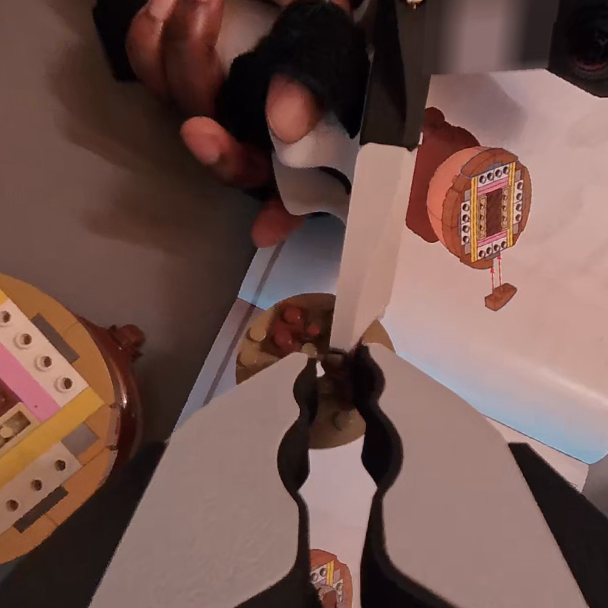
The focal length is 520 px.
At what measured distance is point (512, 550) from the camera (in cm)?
6.7

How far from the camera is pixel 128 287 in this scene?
22.0cm

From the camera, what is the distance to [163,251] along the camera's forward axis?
0.224 m

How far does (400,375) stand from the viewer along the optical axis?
0.365ft

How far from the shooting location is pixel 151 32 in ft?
0.608

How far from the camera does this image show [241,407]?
0.336ft

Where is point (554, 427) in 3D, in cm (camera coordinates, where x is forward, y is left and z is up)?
(21.5, -11.2, -5.6)

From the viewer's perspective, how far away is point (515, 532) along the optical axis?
7.0 cm

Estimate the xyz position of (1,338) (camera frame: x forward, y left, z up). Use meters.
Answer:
(0.150, 0.083, -0.011)

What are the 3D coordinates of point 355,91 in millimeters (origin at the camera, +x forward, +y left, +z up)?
(154, -15, 56)

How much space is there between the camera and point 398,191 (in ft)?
0.472

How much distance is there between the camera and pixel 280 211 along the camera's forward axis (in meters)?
0.189
